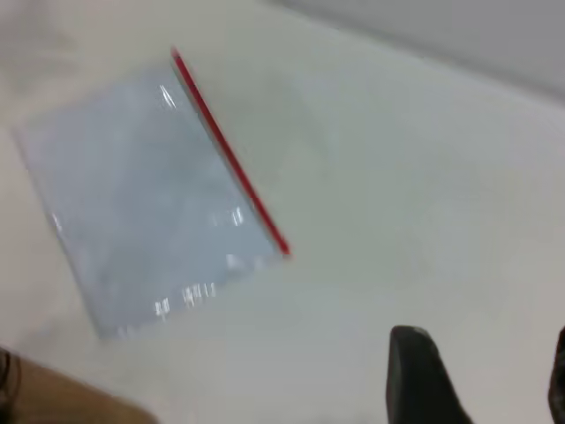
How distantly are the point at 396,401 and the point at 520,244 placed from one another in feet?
2.020

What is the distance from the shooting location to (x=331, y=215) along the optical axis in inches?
25.94

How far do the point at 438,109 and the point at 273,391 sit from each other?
1.363 feet

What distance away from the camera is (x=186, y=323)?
61.3 cm

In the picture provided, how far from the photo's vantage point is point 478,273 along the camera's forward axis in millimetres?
636

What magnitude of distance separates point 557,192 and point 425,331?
24.8 centimetres

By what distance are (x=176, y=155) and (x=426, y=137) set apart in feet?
1.061

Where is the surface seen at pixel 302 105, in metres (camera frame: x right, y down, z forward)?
(0.033, -0.147, 0.713)

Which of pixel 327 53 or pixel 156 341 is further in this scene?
pixel 327 53

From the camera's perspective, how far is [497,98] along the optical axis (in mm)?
719

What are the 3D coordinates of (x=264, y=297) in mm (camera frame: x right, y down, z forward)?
(-15, 94, 624)

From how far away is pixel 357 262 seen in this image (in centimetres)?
63.9

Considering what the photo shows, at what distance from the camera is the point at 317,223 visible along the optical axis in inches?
25.79

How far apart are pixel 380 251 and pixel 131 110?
1.205 feet

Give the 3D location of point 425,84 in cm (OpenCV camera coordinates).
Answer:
(19.9, -17.8, 72.6)

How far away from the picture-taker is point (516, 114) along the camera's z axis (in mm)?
711

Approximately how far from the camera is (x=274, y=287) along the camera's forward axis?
2.061ft

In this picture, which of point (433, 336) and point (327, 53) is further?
point (327, 53)

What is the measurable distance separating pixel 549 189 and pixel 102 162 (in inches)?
22.02

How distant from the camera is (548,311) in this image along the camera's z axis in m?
0.622
